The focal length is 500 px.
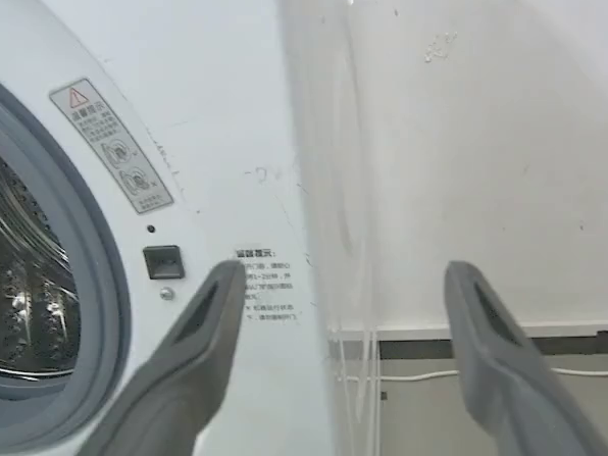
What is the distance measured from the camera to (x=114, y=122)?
0.921 ft

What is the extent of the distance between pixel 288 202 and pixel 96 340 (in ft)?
0.575

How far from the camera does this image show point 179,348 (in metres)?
0.085

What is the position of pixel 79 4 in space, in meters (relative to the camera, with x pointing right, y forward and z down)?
(-0.105, 0.242, -0.105)

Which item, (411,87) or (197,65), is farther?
(411,87)

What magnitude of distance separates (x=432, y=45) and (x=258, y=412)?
59.4 centimetres

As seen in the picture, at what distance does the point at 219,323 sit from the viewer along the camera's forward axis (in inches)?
3.56

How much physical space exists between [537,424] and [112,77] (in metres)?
0.244

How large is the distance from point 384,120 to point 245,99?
21.98 inches

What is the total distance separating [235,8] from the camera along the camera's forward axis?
230 millimetres

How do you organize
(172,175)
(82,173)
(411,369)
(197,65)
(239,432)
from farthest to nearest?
(411,369) → (239,432) → (82,173) → (172,175) → (197,65)

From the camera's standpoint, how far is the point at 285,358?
29.9 cm

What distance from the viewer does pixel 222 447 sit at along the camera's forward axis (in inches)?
13.24

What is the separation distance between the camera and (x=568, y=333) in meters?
0.829

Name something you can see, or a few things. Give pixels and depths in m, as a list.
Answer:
- washing machine (212, 38): 0.237 m

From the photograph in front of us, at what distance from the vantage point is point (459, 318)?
0.095 metres

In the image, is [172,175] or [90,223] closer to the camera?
[172,175]

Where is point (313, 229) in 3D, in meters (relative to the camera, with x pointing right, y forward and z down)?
(0.005, 0.268, 0.000)
